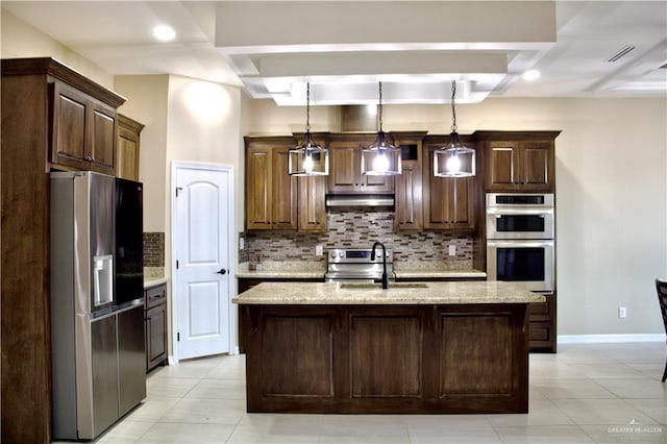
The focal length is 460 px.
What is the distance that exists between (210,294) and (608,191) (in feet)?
16.6

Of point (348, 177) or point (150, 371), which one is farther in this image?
point (348, 177)

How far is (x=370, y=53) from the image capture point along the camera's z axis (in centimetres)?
384

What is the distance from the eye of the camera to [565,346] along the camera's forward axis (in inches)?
219

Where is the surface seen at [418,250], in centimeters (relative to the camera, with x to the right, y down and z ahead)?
(108, 37, 584)

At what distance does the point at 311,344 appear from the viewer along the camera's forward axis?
3.47m

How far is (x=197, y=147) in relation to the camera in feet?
16.7

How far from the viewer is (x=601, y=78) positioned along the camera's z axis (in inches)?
202

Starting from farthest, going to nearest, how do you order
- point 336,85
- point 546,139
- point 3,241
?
1. point 546,139
2. point 336,85
3. point 3,241

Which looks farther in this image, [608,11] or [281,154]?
[281,154]

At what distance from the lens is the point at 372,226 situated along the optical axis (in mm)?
5832

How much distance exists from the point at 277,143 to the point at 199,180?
1071 millimetres

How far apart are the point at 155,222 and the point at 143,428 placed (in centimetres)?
224

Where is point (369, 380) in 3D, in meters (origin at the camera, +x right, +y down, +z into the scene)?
(0.27, 1.20, 3.47)

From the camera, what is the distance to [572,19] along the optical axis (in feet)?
11.9

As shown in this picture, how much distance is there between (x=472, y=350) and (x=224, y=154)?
344 cm

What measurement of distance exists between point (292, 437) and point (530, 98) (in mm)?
4964

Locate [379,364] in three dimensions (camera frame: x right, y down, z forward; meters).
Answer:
(0.35, 1.08, 3.46)

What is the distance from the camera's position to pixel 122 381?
3.39 m

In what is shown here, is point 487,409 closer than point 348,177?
Yes

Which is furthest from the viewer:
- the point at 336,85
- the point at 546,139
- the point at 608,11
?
the point at 546,139

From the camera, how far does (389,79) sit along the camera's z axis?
3916 mm

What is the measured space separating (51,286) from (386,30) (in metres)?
2.95
